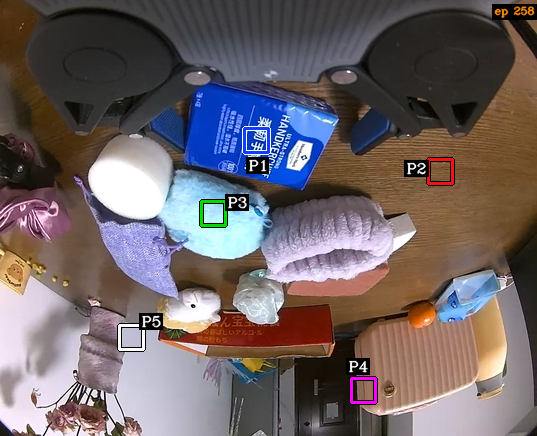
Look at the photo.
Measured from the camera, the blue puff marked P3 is 6.4 in away.
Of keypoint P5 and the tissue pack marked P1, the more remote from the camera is keypoint P5.
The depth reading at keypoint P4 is 17.2 in.
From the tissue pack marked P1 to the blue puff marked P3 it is 2.4 in.
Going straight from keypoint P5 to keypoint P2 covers 50.6 in.
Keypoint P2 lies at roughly 6.7 in from the camera.
